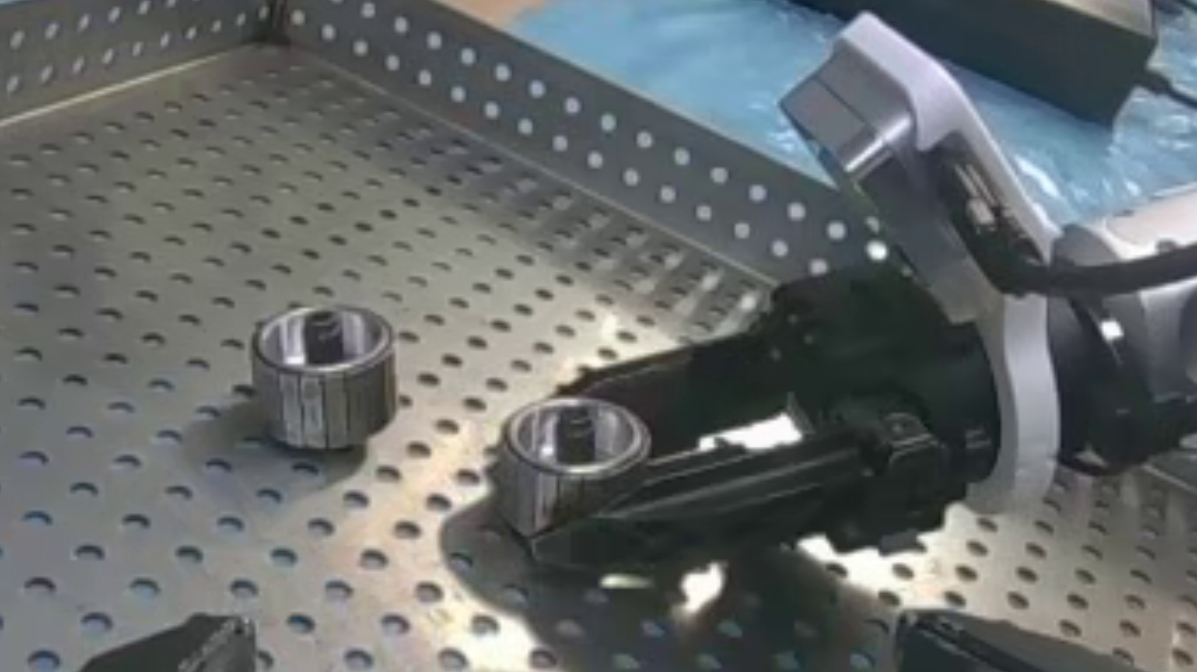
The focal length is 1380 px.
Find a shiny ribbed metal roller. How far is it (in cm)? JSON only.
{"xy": [327, 376], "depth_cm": 31.2}
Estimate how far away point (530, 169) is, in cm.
48.5
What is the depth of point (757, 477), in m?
0.30
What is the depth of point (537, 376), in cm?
37.9
